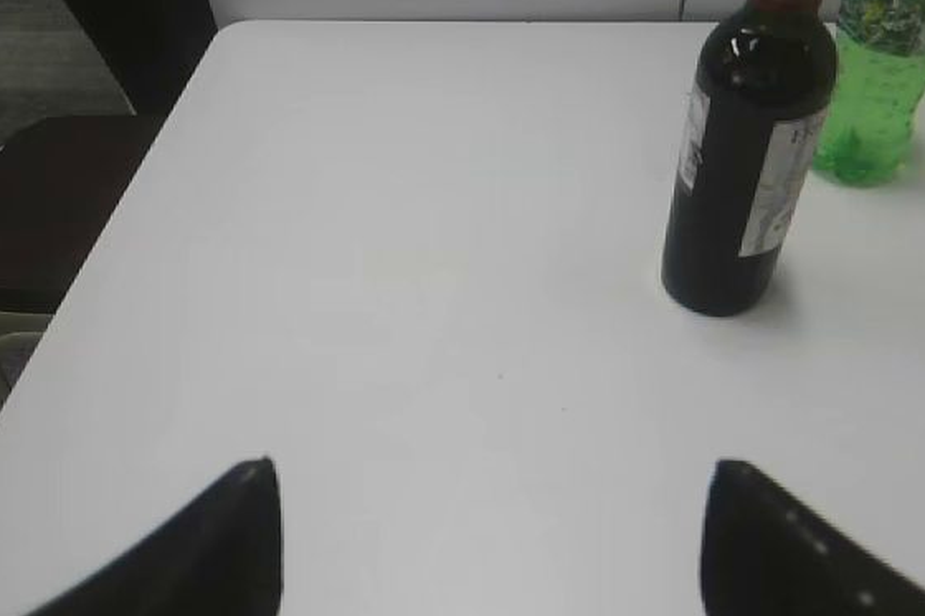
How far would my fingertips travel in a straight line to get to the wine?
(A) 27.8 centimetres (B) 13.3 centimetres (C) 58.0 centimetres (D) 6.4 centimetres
A

